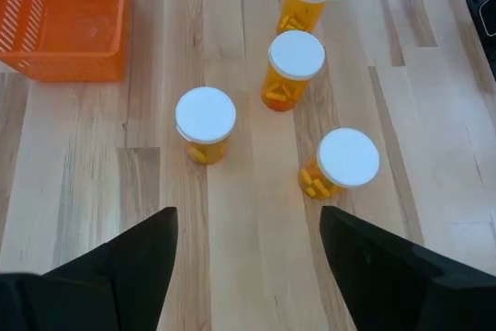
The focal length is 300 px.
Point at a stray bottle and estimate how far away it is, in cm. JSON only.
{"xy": [295, 51], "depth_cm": 24.2}
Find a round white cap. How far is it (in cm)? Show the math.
Position in the image: (348, 157)
Opposite edges: (326, 135), (370, 180)
Size in pixels = sqrt((370 - 326)^2 + (180 - 135)^2) = 63 px
Actual size: about 4.4 cm
Distance = focal length * actual size / size in pixels = 300 * 4.4 / 63 = 21.0 cm
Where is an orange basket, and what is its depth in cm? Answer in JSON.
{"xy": [56, 38], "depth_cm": 30.9}
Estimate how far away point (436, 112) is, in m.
0.308
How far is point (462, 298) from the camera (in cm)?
4.9
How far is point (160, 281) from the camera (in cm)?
8.6
